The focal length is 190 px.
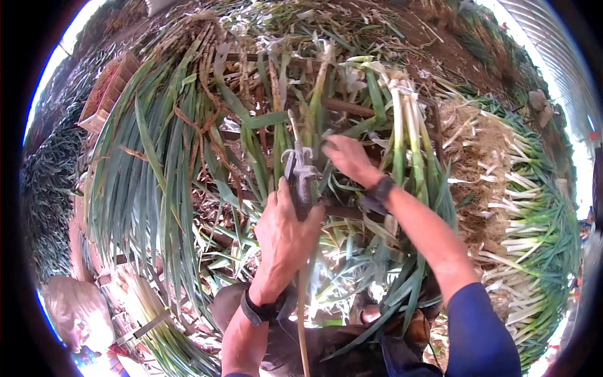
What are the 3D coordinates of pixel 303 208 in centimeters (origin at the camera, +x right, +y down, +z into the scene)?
(-1.9, 2.6, 31.3)

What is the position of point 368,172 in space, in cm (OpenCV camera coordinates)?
(10.5, -3.7, 36.9)

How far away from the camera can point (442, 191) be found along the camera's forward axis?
540 millimetres

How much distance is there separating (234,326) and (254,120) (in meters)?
0.485

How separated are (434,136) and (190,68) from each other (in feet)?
2.969

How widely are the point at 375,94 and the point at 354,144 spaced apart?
0.335 meters

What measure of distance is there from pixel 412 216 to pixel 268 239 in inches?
9.78

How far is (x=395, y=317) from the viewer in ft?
1.427

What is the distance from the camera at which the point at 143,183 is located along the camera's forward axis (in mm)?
359

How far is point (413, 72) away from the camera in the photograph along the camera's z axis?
1.126 metres

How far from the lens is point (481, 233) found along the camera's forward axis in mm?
662

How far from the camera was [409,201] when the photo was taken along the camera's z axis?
320 millimetres

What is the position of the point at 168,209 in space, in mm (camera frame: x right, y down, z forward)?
(-320, 38, 331)

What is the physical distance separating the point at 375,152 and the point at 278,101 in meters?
0.629

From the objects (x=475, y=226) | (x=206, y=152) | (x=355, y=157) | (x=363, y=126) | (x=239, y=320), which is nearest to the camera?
(x=239, y=320)

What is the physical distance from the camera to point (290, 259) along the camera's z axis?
25.9 cm

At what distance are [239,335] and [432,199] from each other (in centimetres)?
62.8

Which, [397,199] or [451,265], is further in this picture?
[397,199]

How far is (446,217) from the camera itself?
56.0 centimetres

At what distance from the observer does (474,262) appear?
0.623m

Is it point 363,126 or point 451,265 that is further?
point 363,126

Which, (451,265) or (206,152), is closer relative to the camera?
(451,265)

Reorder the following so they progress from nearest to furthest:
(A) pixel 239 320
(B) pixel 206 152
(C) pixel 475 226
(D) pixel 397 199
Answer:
(A) pixel 239 320
(D) pixel 397 199
(B) pixel 206 152
(C) pixel 475 226
